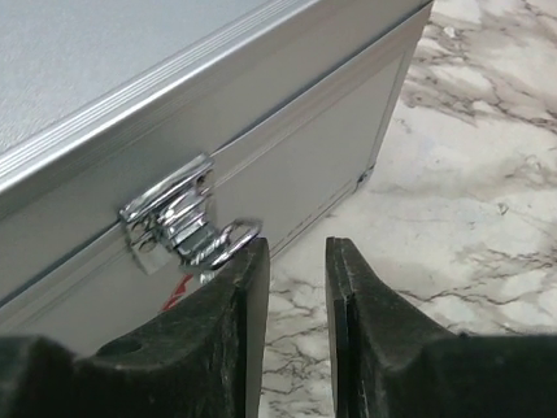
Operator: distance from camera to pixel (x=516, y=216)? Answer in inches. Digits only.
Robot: 11.4
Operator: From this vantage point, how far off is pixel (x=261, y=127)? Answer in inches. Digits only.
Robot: 6.2
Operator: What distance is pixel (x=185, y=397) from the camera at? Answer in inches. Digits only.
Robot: 2.1
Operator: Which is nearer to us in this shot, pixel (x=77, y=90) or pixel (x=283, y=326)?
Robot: pixel (x=77, y=90)
